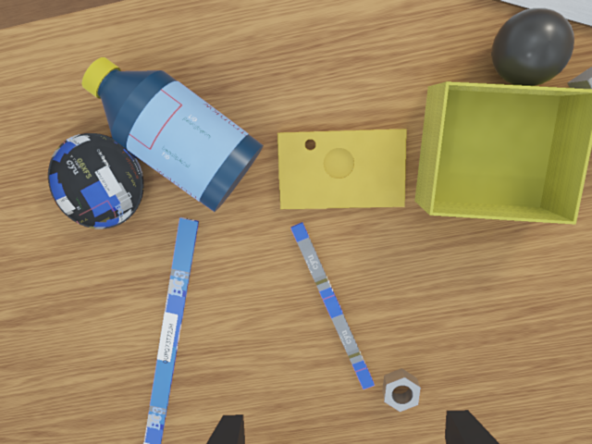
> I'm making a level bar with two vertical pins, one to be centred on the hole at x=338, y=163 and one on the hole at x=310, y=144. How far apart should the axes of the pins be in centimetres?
3.0 centimeters
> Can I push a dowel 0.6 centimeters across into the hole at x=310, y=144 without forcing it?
Yes
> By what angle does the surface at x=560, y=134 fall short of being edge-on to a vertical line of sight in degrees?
0°
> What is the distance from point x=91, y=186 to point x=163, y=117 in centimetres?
13.0 centimeters
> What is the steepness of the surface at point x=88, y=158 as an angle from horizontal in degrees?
0°
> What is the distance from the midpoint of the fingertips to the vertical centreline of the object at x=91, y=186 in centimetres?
20.7 centimeters
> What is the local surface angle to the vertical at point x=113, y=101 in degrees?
52°
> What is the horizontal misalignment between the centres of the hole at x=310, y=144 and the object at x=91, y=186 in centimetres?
19.3 centimeters
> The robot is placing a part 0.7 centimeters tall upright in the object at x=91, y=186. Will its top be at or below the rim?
Yes
